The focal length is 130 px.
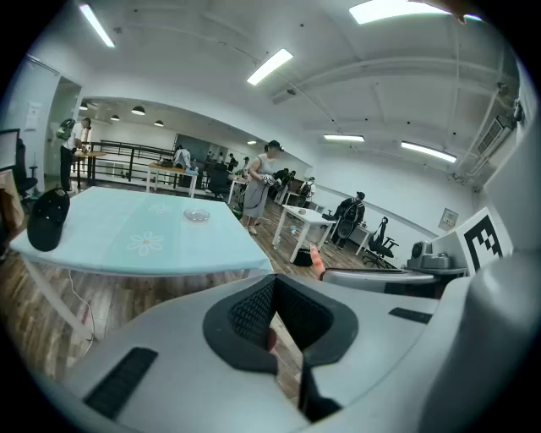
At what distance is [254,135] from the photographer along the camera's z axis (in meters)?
3.280

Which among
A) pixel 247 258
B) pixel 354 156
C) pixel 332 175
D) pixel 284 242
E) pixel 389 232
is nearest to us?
pixel 247 258

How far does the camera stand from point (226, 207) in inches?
41.68

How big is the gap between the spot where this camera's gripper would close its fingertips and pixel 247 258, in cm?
47.5

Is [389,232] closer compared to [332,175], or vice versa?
[389,232]

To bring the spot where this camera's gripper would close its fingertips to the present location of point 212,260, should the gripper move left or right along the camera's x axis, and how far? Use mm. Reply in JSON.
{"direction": "left", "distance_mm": 242}

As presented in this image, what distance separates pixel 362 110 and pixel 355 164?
1956mm

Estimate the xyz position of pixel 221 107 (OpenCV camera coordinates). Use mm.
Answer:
(-1285, -2730, 2529)

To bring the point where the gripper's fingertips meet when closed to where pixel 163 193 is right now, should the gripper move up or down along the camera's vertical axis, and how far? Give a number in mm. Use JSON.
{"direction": "up", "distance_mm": 572}

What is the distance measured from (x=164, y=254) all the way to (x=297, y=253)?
1.651 metres

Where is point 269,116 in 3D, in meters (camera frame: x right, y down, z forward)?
(-0.088, -3.000, 3.275)

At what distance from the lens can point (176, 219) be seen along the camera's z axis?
0.612 metres

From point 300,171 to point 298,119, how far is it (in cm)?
210.8

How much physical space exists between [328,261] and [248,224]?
1.632m

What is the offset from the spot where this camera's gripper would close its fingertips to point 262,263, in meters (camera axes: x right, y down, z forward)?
(-0.053, 0.170, 0.471)

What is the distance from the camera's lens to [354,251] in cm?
308.3

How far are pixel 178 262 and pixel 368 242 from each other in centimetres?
443.4

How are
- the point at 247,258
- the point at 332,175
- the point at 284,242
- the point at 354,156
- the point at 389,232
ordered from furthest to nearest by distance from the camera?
the point at 332,175, the point at 354,156, the point at 389,232, the point at 284,242, the point at 247,258

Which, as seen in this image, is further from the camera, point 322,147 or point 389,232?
point 322,147

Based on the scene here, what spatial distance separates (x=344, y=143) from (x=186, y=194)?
5.087 meters

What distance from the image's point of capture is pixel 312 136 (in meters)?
4.359

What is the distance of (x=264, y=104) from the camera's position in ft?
9.921

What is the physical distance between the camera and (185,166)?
6.993 feet

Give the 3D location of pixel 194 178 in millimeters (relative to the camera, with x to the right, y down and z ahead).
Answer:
(-1497, -723, 2213)

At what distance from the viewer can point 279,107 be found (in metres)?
3.291

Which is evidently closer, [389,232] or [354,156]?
[389,232]

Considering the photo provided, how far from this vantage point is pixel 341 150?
4.080m
